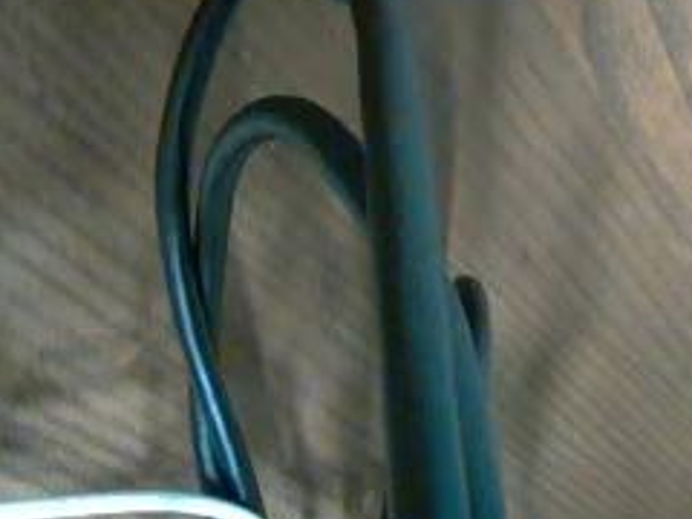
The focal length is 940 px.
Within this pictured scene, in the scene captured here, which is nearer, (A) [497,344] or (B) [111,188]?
(B) [111,188]

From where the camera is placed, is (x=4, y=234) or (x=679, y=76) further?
(x=679, y=76)

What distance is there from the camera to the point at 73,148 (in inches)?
5.94

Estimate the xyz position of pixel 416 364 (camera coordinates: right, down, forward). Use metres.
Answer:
(0.006, 0.009, 0.077)

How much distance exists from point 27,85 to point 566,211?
4.48 inches

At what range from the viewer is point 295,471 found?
191 mm

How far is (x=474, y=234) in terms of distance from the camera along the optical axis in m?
0.20

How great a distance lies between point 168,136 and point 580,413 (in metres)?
0.13

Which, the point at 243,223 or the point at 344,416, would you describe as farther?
the point at 344,416

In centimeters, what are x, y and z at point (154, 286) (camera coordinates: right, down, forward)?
(-3.1, 0.5, 16.4)

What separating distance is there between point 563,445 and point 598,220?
6.0 centimetres

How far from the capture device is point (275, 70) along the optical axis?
162 mm

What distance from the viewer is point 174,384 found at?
0.565ft

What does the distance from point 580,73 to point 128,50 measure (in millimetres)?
95

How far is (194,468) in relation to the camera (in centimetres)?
18.0

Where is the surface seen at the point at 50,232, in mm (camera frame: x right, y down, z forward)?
(-44, -4, 153)

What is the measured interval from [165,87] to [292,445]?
7.4 centimetres

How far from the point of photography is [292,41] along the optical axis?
162mm

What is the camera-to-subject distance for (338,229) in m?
0.18

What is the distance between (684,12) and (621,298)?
0.07 m

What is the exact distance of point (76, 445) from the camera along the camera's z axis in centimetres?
16.7
